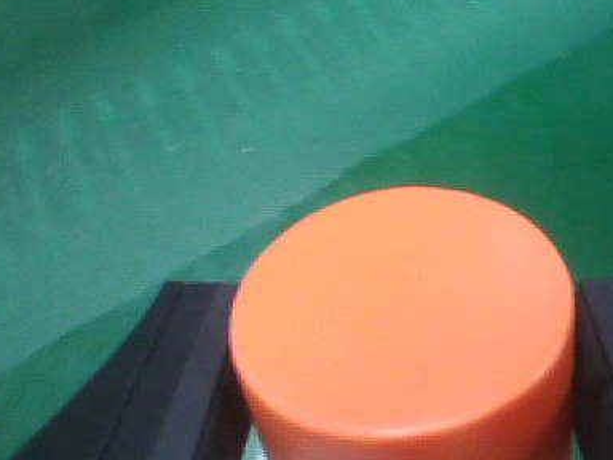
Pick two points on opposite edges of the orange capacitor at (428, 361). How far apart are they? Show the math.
Real span ≈ 4.0 cm
Edge pixels: (233, 361), (572, 361)
Apparent span = 572 - 233 = 339 px
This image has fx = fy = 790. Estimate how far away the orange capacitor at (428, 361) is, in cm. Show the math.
Depth = focal length * real span / apparent span = 790 * 4.0 / 339 = 9.3 cm
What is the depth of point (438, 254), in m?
0.107
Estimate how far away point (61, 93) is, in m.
0.377
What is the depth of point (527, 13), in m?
0.408
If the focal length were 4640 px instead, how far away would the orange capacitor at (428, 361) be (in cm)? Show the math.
Depth = focal length * real span / apparent span = 4640 * 4.0 / 339 = 54.7 cm
